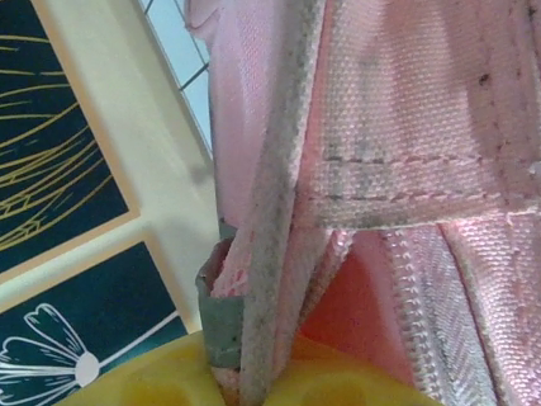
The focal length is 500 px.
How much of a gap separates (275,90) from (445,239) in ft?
0.146

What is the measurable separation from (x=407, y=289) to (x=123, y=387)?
0.049 m

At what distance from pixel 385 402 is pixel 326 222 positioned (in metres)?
0.025

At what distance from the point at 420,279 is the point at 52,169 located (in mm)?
600

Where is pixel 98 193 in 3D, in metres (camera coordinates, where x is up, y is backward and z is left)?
(0.012, -0.628, 0.222)

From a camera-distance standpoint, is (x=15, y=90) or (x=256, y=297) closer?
(x=256, y=297)

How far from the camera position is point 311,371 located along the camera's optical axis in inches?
2.97

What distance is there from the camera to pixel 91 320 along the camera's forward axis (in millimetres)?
626

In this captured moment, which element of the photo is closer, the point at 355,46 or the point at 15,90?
the point at 355,46

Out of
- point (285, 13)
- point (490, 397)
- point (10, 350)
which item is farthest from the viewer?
point (10, 350)

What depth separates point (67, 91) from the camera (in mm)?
612

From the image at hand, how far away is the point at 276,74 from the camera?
67mm

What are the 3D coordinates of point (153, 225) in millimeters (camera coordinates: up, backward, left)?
(-29, -657, 155)

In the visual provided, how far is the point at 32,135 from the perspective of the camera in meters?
0.596

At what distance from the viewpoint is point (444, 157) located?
8.4cm

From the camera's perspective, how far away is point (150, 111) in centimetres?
65.2

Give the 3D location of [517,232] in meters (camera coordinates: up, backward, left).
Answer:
(-0.005, -0.093, -0.044)

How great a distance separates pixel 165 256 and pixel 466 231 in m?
0.601

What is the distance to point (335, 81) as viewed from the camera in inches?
2.75

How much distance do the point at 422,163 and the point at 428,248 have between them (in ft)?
0.054

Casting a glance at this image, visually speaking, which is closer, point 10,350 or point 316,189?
point 316,189

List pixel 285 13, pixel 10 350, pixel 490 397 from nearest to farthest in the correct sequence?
1. pixel 285 13
2. pixel 490 397
3. pixel 10 350

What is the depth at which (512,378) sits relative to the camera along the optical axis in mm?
98
